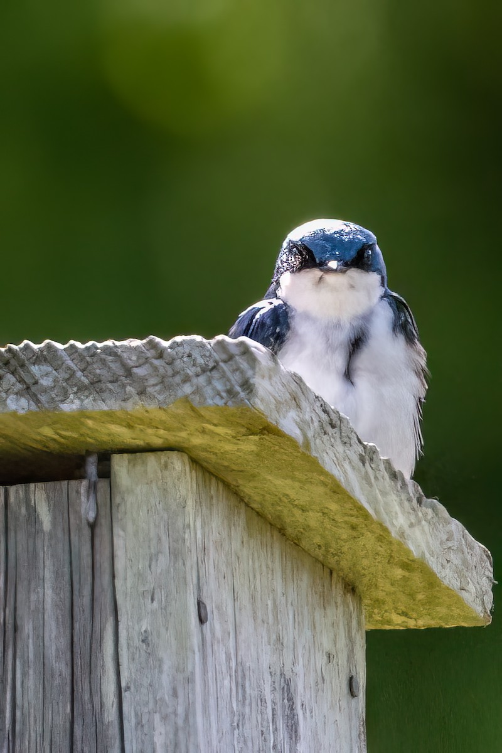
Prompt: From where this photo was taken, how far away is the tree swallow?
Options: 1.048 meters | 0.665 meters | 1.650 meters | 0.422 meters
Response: 0.422 meters

